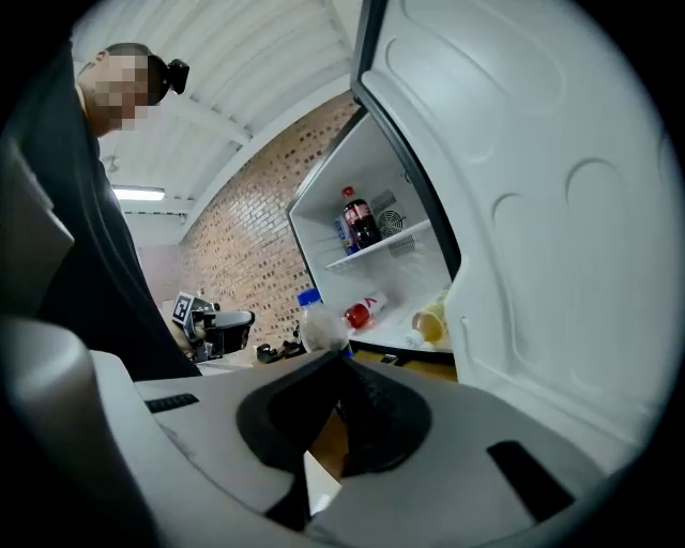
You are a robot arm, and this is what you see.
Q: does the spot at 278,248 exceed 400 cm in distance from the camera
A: no
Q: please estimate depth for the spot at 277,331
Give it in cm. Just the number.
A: 172.4
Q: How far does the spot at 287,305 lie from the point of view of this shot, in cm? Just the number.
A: 160.0
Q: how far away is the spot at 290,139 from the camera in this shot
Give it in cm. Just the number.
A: 127.4
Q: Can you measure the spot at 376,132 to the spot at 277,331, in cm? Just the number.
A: 193.6
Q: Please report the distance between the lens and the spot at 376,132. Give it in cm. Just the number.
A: 24.4
